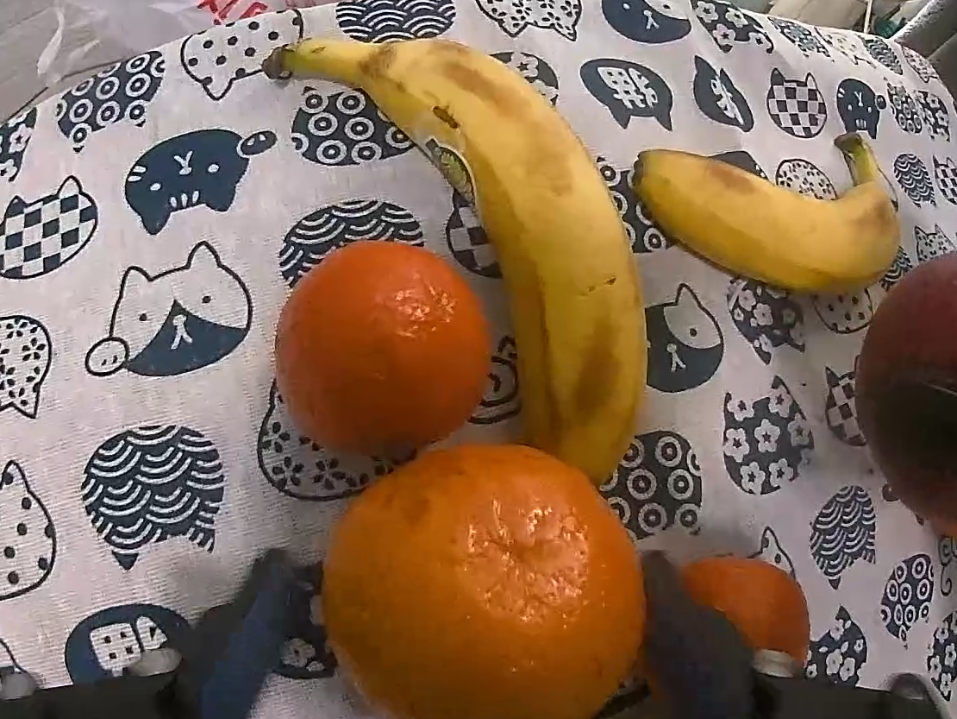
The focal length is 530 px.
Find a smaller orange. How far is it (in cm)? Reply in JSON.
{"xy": [383, 346], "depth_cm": 10.0}
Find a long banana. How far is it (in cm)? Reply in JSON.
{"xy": [551, 247], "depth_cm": 12.1}
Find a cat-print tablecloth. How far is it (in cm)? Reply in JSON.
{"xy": [34, 368], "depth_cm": 11.2}
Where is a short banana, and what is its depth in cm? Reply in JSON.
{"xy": [766, 225], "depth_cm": 13.7}
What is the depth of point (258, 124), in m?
0.14
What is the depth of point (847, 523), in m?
0.16
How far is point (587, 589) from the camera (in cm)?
8.5
